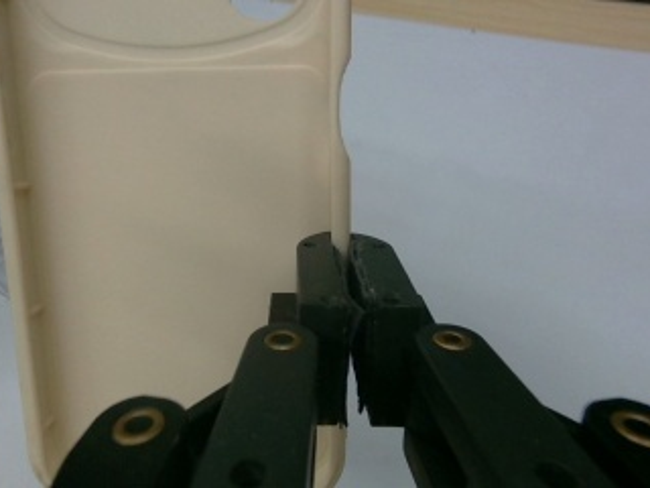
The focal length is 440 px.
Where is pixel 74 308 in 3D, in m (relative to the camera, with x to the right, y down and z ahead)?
(-0.057, 0.015, 0.098)

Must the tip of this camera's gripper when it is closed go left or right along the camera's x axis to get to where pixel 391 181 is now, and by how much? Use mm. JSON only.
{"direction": "right", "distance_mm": 37}

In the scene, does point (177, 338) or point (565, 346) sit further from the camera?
point (565, 346)

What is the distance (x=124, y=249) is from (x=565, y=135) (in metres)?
0.268

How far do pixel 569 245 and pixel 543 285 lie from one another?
0.029 m

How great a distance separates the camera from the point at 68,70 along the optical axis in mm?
93

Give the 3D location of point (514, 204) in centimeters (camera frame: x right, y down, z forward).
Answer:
(10.6, -2.2, 25.1)

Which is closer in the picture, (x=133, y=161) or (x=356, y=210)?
(x=133, y=161)

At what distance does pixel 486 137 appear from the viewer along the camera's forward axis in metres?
0.283

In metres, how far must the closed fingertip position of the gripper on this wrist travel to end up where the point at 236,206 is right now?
0.031

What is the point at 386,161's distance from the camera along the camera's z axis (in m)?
0.285

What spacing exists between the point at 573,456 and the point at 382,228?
208 millimetres

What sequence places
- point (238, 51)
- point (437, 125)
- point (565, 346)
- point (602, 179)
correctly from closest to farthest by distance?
1. point (238, 51)
2. point (565, 346)
3. point (602, 179)
4. point (437, 125)

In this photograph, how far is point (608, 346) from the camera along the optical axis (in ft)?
0.661

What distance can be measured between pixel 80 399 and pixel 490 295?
18.6 cm

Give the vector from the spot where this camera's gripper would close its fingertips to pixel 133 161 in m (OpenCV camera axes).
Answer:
(-0.046, -0.025, -0.016)

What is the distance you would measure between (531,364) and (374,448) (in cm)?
7.9

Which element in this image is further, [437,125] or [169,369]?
[437,125]

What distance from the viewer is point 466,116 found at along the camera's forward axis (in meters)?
0.296

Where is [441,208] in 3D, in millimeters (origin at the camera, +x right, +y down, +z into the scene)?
(67, -20, 258)

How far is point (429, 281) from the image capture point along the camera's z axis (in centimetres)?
23.3

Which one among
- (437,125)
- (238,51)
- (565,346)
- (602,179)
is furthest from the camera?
(437,125)

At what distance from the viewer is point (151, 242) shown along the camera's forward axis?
0.098 metres

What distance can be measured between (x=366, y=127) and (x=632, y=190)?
0.159m

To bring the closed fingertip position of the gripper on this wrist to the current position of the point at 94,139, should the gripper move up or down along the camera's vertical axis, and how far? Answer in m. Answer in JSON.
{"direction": "up", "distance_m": 0.030}

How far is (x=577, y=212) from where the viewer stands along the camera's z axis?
0.242 metres

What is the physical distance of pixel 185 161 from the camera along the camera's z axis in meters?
0.097
